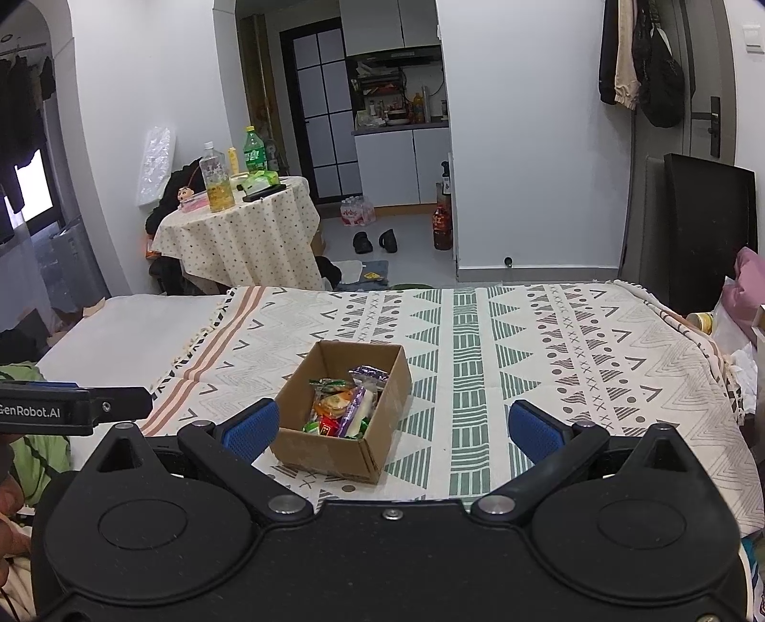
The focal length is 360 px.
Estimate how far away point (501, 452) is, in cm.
45.1
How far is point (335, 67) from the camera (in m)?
2.678
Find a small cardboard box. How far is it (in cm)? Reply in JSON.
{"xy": [352, 459], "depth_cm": 39.9}
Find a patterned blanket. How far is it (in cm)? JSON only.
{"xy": [598, 353], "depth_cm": 58.5}
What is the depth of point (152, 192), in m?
1.463
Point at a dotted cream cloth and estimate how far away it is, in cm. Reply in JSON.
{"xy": [258, 242], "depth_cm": 104.0}
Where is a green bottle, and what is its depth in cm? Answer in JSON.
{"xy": [253, 148], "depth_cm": 108.8}
